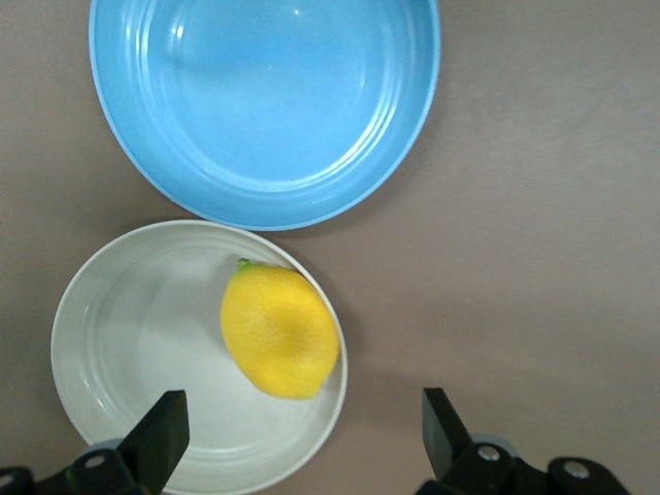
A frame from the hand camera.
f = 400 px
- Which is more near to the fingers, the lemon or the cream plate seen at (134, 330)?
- The lemon.
